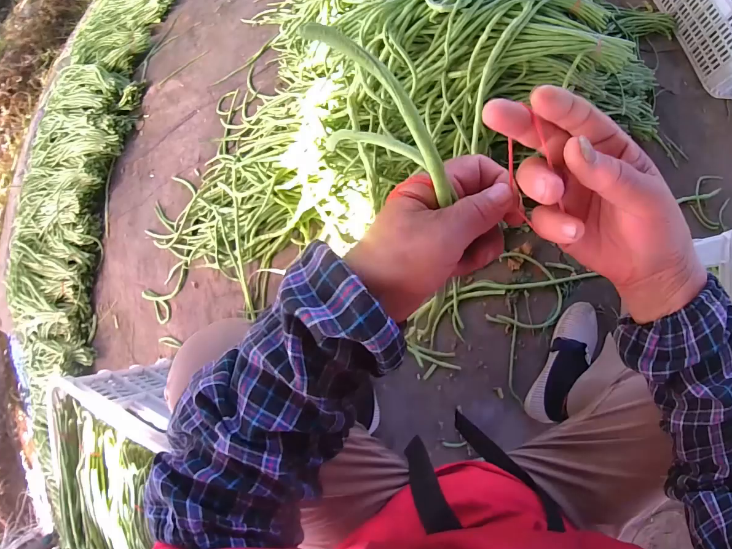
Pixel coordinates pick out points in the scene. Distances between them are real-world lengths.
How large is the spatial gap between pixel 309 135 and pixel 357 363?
51.9cm

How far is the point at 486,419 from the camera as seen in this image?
646 mm

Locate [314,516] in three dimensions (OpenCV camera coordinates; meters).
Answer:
(-0.059, 0.231, 0.314)

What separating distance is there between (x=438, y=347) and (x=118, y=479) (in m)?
0.596

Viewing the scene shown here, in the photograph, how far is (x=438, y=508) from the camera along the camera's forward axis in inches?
12.13

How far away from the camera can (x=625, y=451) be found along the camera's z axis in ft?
0.917

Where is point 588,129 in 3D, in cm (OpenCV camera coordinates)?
(11.2, -8.0, 16.3)

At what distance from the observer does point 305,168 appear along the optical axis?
2.078 ft

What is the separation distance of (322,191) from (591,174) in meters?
0.534

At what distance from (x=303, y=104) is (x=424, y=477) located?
616mm

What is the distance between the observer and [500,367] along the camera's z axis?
0.650m

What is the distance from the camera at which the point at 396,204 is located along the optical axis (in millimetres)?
197

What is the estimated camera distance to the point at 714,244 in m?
0.340

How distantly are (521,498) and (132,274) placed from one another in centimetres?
91.1

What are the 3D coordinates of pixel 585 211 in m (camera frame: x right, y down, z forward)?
(0.124, -0.039, 0.189)

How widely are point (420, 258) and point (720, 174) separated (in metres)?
0.995

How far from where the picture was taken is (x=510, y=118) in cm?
16.3

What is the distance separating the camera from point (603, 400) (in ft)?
1.038
